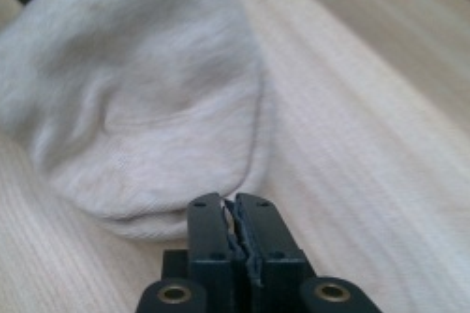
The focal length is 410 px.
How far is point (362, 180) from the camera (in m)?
0.14
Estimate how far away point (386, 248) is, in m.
0.13
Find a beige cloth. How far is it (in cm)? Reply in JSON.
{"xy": [117, 79], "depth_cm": 12.2}
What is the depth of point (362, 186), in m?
0.14
